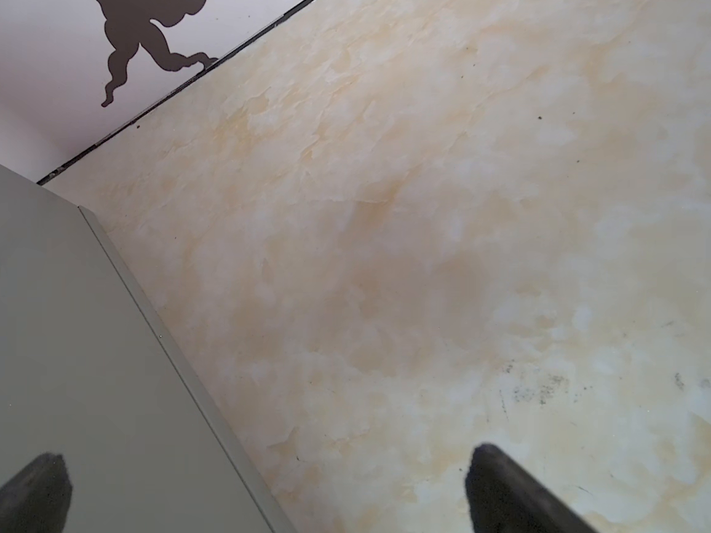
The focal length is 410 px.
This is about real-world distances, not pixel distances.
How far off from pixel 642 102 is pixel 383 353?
0.207 metres

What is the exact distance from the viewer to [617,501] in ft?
0.740

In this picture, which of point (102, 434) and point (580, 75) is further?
point (580, 75)

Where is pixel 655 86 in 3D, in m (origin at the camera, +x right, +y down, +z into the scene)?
(0.170, -0.100, 0.280)

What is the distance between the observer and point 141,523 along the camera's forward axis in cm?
18.3

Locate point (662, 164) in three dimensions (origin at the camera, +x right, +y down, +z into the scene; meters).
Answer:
(0.162, -0.054, 0.265)

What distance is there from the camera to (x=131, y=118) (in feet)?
1.887

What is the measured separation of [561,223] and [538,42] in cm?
13.5

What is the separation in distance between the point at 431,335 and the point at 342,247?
0.300 ft

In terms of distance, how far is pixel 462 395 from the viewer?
262mm

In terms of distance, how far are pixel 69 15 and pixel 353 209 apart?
0.449 meters

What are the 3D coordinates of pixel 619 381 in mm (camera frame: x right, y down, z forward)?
(123, 51, 240)

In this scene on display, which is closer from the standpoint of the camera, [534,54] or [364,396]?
[364,396]

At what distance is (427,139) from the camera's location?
0.329 m

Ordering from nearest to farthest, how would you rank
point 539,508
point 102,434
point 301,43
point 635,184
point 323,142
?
1. point 539,508
2. point 102,434
3. point 635,184
4. point 323,142
5. point 301,43

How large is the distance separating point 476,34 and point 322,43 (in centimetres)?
15.4

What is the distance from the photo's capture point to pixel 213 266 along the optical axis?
0.375 m

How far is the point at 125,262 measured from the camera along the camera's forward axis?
43.4cm

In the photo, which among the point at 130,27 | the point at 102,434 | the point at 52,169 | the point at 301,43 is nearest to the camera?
the point at 102,434

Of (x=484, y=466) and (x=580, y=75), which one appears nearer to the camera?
(x=484, y=466)

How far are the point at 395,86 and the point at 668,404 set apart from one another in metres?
0.262

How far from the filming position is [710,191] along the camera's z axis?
0.829 feet

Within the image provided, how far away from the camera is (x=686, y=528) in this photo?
216mm
